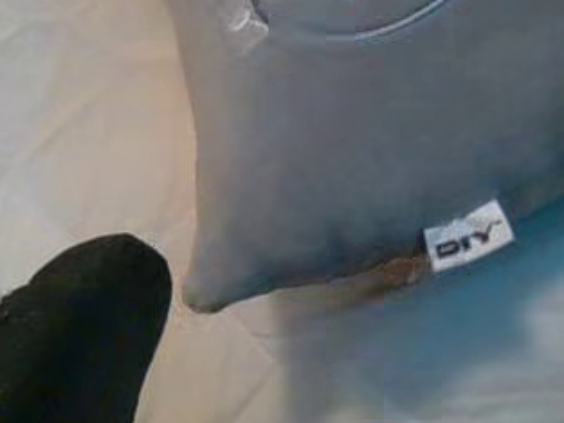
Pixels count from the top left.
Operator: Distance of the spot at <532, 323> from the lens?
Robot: around 0.298 metres
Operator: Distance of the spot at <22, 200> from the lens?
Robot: around 0.424 metres
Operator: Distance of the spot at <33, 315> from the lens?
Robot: around 0.078 metres
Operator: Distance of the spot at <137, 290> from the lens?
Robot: around 0.094 metres
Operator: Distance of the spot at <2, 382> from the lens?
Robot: around 0.067 metres
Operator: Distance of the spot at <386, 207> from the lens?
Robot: around 0.226 metres
